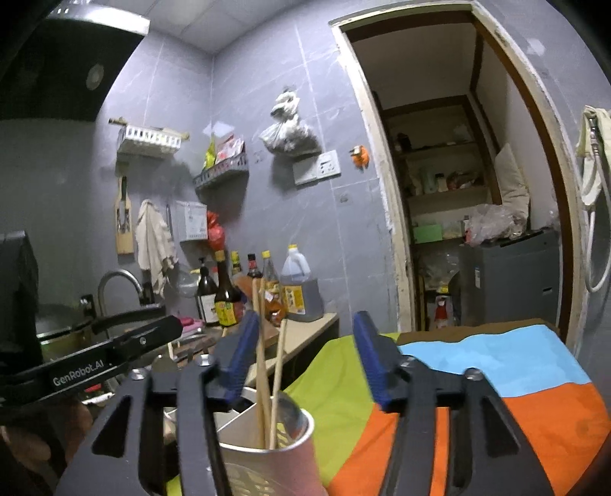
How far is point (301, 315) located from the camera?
2.422ft

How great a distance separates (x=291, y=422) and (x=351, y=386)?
0.237 meters

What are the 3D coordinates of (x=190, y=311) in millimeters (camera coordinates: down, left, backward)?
(229, 458, -862)

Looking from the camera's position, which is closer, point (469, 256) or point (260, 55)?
point (260, 55)

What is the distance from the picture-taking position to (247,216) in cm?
94.6

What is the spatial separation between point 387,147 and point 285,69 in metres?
0.595

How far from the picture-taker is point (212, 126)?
1.030 metres

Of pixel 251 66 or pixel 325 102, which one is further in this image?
pixel 251 66

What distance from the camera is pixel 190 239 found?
0.842 meters

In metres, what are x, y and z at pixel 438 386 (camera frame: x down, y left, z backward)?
(0.045, -0.046, -0.061)

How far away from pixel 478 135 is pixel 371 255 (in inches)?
66.09

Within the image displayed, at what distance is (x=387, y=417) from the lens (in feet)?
0.755

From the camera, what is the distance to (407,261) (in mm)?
688

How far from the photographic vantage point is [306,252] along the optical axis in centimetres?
82.6

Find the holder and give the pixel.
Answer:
(267, 466)

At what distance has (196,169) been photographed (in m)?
0.959

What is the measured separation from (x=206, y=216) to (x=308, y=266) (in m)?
0.493

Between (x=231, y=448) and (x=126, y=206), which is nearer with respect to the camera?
(x=231, y=448)
